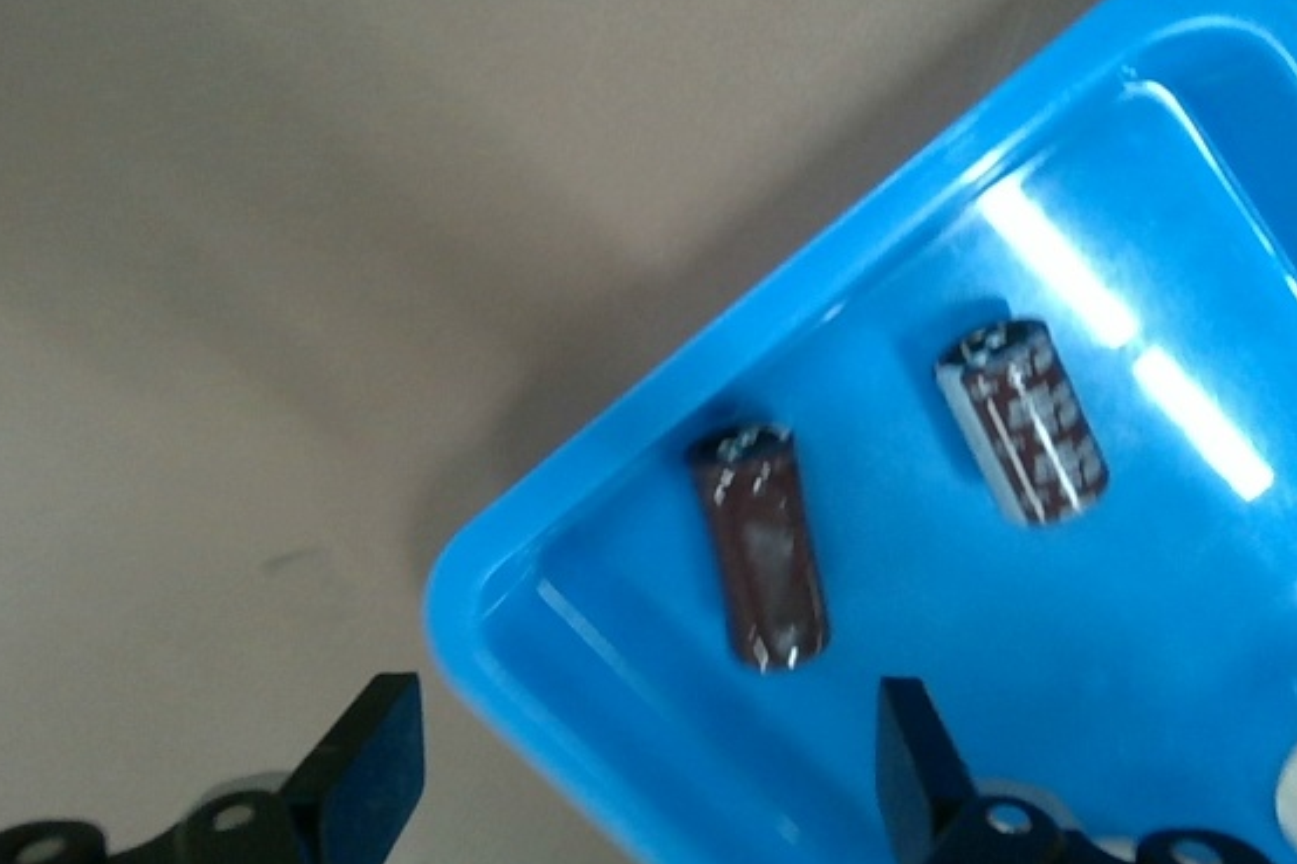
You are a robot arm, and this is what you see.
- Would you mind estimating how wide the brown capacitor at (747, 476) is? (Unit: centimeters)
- approximately 2.3 cm
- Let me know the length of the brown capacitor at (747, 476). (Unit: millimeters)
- approximately 65 mm
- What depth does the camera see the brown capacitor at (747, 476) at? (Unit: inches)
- approximately 8.8 in
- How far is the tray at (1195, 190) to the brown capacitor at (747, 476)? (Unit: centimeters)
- approximately 13.3 cm
